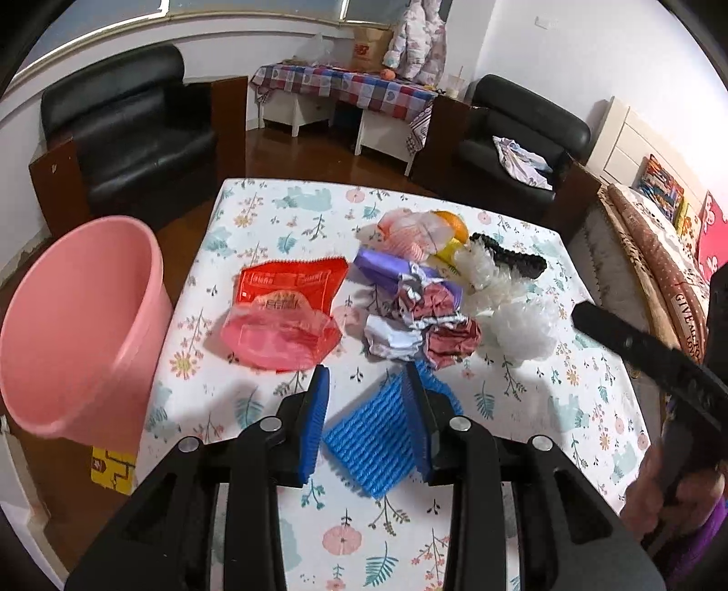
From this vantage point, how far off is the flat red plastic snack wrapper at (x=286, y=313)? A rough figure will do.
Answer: I'd say 200 mm.
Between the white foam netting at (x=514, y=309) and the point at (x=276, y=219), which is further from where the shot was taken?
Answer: The point at (x=276, y=219) is the farther one.
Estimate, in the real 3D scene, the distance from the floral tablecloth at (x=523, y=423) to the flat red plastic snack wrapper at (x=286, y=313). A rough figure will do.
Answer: About 208 mm apart.
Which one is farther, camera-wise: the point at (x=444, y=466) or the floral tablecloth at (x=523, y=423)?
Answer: The floral tablecloth at (x=523, y=423).
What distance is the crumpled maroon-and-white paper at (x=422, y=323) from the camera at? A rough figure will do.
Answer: Somewhere near 202 mm.
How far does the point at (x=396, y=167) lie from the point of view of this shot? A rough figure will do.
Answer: Looks like 1564 mm.
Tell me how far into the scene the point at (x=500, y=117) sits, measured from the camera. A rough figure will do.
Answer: Looks like 1290 mm.
